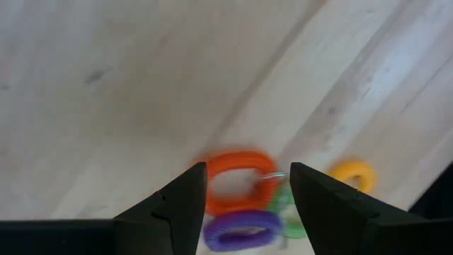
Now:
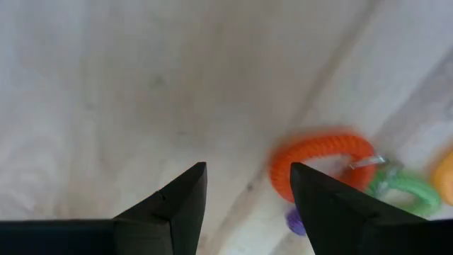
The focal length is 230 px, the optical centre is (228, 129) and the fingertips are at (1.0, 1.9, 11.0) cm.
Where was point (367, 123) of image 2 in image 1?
[271, 145]
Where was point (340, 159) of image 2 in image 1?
[252, 174]
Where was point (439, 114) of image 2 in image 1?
[319, 145]
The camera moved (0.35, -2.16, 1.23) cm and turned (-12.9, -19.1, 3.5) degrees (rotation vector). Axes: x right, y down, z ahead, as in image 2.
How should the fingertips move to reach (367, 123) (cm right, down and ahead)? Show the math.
In image 1: (271, 145)
Lens distortion: small
With the camera's turn undone = (271, 145) rotated by (12.9, 19.1, -3.5) degrees = (360, 85)
Shift in y = 85 - 123 = -38 px
Pixels from centre = 85 - 129 = -44 px
Depth = (focal length · move down - pixels from centre · move ahead) / shift = (230 · (-2.16) - (-44) · 1.23) / (-38) = (-496.8 - (-54.12)) / (-38) = -442.68 / (-38) = 11.6 cm
Right of the camera = (x - centre x) · depth / focal length = (367 - 228) · 11.6 / 230 = 7.0 cm
Down from the camera = (y - centre y) · depth / focal length = (123 - 129) · 11.6 / 230 = -0.3 cm
Offset = (right, down, depth) - fingertips = (7.0, -0.3, 11.6) - (1.0, 1.9, 11.0) = (6.0, -2.2, 0.6) cm
Between the fingers? no
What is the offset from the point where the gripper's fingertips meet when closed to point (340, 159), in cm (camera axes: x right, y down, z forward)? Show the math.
In image 1: (252, 174)
Lens distortion: small
With the camera's turn undone = (252, 174) rotated by (12.9, 19.1, -3.5) degrees = (336, 119)
Shift in y = 119 - 159 = -40 px
Pixels from centre = 119 - 129 = -10 px
Depth = (focal length · move down - pixels from centre · move ahead) / shift = (230 · (-2.16) - (-10) · 1.23) / (-40) = (-496.8 - (-12.3)) / (-40) = -484.5 / (-40) = 12.1 cm
Right of the camera = (x - centre x) · depth / focal length = (340 - 228) · 12.1 / 230 = 5.9 cm
Down from the camera = (y - centre y) · depth / focal length = (159 - 129) · 12.1 / 230 = 1.6 cm
Offset = (right, down, depth) - fingertips = (5.9, 1.6, 12.1) - (1.0, 1.9, 11.0) = (4.9, -0.3, 1.1) cm
Between the fingers? maybe
